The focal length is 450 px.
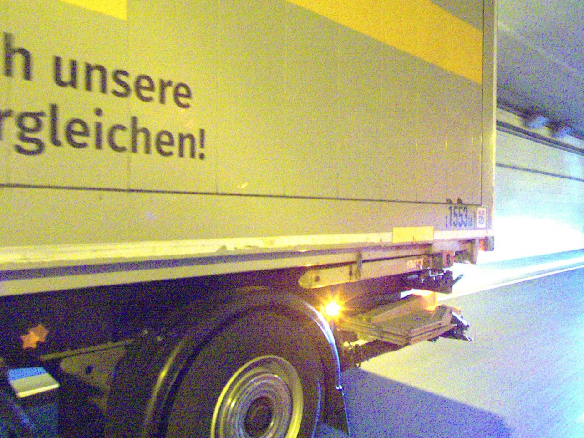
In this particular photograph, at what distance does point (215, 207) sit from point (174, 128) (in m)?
0.34

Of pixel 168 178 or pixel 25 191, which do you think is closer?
pixel 25 191

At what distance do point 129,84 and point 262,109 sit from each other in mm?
564

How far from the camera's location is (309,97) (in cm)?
235

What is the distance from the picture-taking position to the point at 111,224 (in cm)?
151

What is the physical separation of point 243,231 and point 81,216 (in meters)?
0.80

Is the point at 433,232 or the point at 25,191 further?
the point at 433,232

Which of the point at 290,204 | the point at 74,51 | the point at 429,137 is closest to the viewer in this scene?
the point at 74,51

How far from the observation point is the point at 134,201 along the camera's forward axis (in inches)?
61.1

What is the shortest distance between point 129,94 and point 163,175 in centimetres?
32

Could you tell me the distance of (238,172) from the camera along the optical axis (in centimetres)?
191

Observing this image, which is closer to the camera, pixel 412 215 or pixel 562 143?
pixel 412 215

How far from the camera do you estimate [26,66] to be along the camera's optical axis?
1.38 metres

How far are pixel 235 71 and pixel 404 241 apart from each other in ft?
5.39

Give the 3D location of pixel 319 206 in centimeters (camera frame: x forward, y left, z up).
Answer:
(241, -14, 6)

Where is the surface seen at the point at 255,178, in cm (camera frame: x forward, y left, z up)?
(198, 17, 17)

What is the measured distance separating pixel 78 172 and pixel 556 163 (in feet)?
59.8

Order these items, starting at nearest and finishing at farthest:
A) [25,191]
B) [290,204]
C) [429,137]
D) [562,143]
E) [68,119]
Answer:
[25,191] → [68,119] → [290,204] → [429,137] → [562,143]

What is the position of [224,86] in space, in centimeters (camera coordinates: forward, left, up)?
(181, 27, 52)

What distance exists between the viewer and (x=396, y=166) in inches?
114

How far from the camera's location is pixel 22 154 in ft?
4.42

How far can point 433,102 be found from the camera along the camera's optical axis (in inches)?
127

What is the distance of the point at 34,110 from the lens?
1449 millimetres
